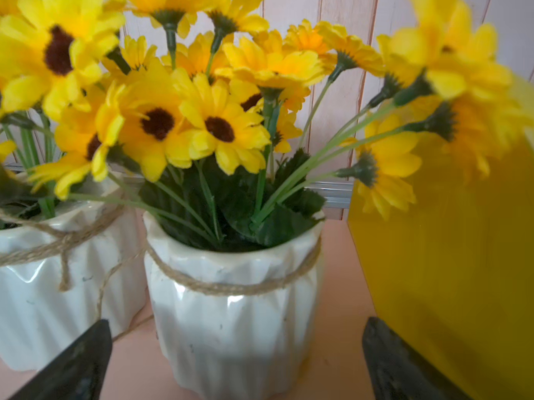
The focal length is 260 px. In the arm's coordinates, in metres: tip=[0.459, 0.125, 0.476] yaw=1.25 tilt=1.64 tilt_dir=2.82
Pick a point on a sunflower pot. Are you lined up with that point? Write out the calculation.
Sunflower pot: at (234, 341)
Spot straight below the gripper: (240, 333)
Gap right in the image ≈ -0.003 m
Gap up in the image ≈ 0.004 m
Image right, in the arm's axes = (cos(yaw), sin(yaw)) = (cos(1.25), sin(1.25)) = (0.315, 0.949)
Image up, in the arm's axes = (-sin(yaw), cos(yaw)) = (-0.949, 0.315)
Move = gap right × image right + gap up × image up = -0.003 × (0.315, 0.949) + 0.004 × (-0.949, 0.315) = (-0.005, -0.002) m
Target = tip + move = (0.459, 0.125) + (-0.005, -0.002) = (0.454, 0.123) m
Length of the move = √((-0.005)² + (-0.002)²) = 0.005 m
Lined up (within 0.02 m)? 0.005 < 0.02, so yes
